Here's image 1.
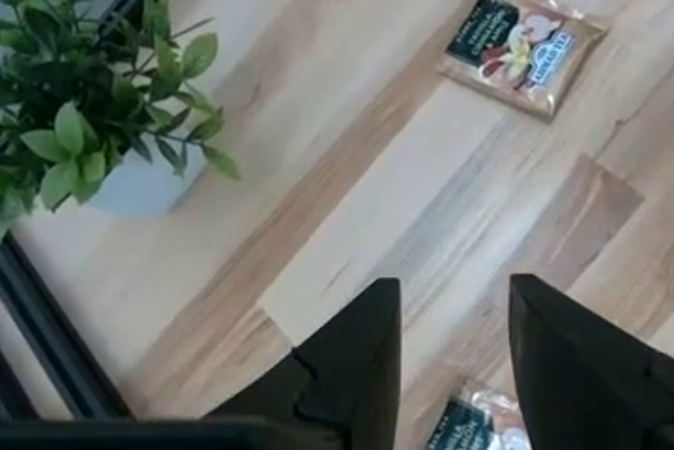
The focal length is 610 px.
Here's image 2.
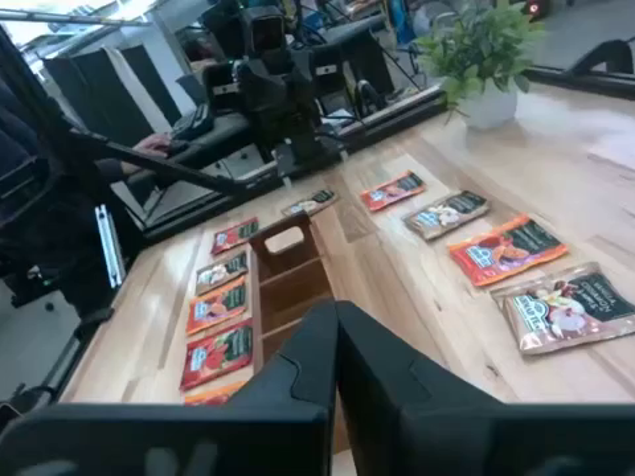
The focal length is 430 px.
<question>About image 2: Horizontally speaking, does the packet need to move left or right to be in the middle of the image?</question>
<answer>left</answer>
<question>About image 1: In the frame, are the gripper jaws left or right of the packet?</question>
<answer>left</answer>
